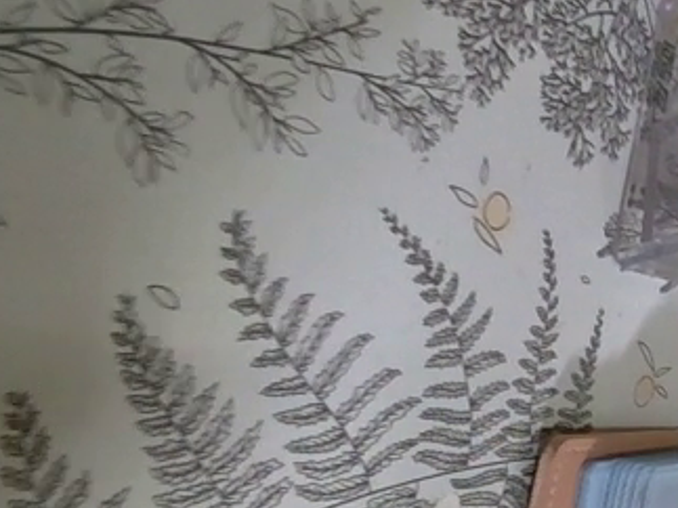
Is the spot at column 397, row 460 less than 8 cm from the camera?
no

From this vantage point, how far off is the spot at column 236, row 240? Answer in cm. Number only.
12.2

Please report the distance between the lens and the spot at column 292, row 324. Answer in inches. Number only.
5.1

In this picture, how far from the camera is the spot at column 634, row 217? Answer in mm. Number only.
182

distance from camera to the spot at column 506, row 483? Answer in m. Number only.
0.167

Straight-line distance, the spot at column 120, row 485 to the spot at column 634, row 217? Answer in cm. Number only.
12.5

